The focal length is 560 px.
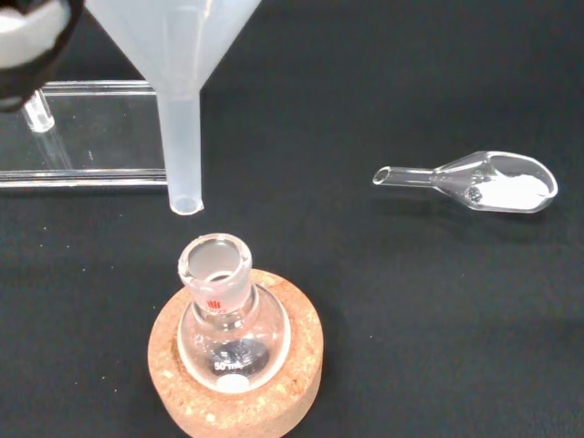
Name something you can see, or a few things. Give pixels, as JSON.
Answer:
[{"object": "small glass scoop", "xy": [484, 182]}]

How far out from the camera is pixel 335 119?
15.55 inches

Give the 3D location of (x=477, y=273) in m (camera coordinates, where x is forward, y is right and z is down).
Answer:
(0.311, 0.102, 0.030)

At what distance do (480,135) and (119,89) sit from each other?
10.19 inches

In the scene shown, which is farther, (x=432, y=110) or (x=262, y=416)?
(x=432, y=110)

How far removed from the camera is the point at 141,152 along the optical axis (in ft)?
1.210

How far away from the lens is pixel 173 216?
0.337 metres

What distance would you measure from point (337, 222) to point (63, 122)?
204 millimetres

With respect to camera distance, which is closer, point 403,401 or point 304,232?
point 403,401

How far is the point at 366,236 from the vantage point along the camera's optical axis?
0.327 m

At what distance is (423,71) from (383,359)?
24.7 centimetres

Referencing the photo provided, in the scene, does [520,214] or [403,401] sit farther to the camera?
[520,214]

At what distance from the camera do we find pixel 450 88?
41.9 cm

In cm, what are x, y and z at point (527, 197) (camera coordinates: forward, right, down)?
(33.6, 13.9, -1.3)

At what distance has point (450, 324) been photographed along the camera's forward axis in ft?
0.952

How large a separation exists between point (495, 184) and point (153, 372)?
22.3cm

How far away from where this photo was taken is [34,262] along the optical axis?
1.033 feet

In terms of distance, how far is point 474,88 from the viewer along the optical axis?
1.371 feet
